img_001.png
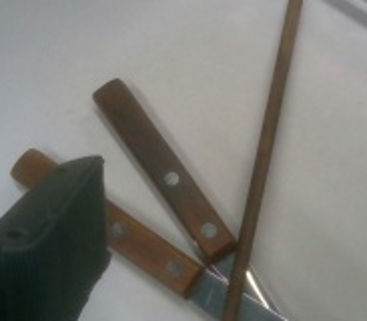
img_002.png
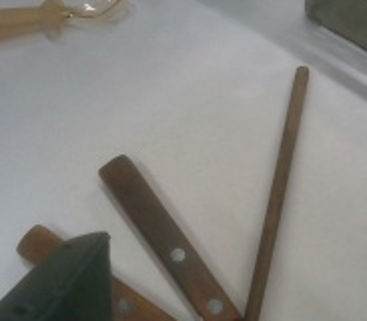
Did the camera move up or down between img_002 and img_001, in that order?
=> down
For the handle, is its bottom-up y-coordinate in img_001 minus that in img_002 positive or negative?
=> positive
